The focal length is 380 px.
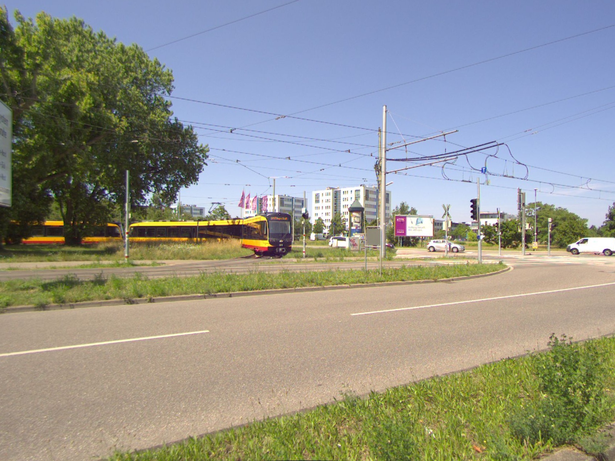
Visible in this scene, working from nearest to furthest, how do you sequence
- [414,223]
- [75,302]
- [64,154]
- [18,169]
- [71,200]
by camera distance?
1. [75,302]
2. [18,169]
3. [64,154]
4. [71,200]
5. [414,223]

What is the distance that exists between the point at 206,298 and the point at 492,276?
37.0 feet

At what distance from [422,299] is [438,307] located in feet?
4.06

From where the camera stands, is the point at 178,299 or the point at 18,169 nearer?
the point at 178,299

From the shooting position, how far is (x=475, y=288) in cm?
1122

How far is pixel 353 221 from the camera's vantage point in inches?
1520

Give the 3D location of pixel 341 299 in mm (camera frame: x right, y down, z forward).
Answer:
(820, 1611, 9147)

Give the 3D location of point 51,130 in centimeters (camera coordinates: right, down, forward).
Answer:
(-1534, -576, 2259)

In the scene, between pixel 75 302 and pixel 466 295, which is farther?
pixel 466 295

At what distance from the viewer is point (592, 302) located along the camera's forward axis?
889 centimetres

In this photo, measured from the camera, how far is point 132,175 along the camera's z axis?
3284cm

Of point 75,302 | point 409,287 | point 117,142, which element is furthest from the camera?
point 117,142

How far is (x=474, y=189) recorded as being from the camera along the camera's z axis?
66.0 feet

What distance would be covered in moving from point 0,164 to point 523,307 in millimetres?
12567

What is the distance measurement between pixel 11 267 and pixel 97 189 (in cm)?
2138

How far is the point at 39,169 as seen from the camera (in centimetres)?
2302

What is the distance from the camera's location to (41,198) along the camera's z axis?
4057 centimetres

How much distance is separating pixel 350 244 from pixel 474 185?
13.7 m

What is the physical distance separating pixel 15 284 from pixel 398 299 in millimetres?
9289

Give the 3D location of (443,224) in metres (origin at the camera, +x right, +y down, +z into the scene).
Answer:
(12.11, -0.54, 33.80)

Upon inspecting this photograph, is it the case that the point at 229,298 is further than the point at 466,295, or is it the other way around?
the point at 466,295

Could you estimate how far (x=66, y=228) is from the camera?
3451 cm

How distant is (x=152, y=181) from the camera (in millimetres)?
37071
